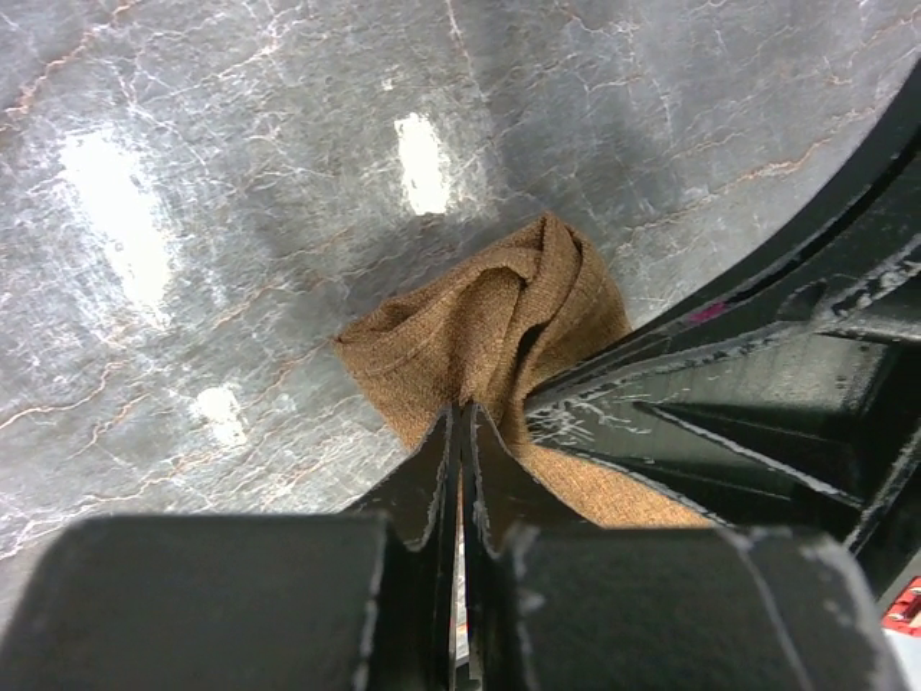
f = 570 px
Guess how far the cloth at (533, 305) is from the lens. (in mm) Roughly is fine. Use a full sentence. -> The distance from the camera to the cloth comes out to 146 mm.
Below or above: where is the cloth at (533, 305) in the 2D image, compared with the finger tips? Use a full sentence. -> In the 2D image, the cloth at (533, 305) is above the finger tips.
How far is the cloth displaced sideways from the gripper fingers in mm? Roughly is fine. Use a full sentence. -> The off-center distance of the cloth from the gripper centerline is 18 mm right.
